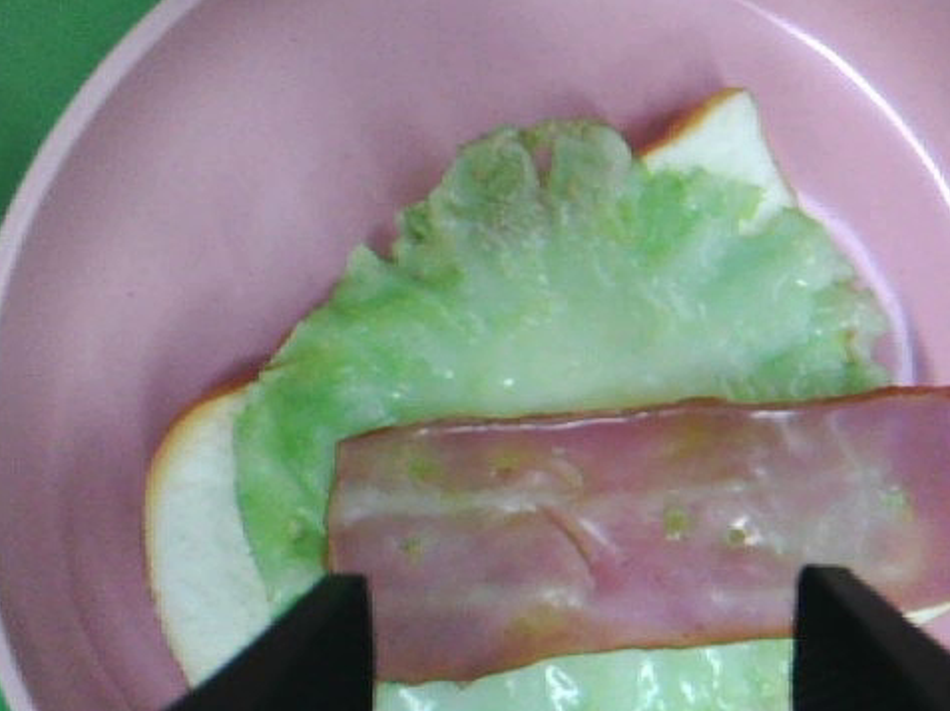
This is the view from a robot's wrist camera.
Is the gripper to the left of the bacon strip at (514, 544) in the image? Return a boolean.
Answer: False
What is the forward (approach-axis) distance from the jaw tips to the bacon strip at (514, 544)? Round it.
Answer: Approximately 5 centimetres
